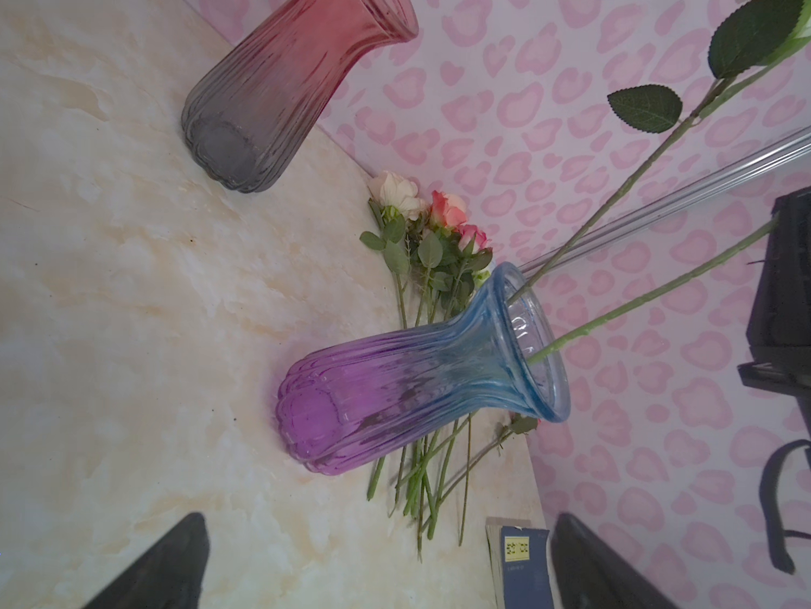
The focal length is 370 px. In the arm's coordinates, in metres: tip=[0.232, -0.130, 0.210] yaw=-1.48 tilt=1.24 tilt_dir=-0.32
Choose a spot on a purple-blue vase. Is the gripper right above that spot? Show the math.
Purple-blue vase: at (377, 390)
Spot straight below the gripper: (92, 566)
Offset right in the image ~ 0.111 m
Offset up in the image ~ 0.103 m
Image right, in the arm's axes = (cos(yaw), sin(yaw)) = (cos(-1.48), sin(-1.48)) = (0.091, -0.996)
Image up, in the arm's axes = (-sin(yaw), cos(yaw)) = (0.996, 0.091)
Move = offset right * image right + offset up * image up = 0.111 * (0.091, -0.996) + 0.103 * (0.996, 0.091) = (0.113, -0.101) m
Target = tip + move = (0.232, -0.130) + (0.113, -0.101) = (0.345, -0.231) m
Distance to move = sqrt(0.113**2 + (-0.101)**2) = 0.152 m
Lined up (within 0.02 m)? 0.152 >= 0.02, so no
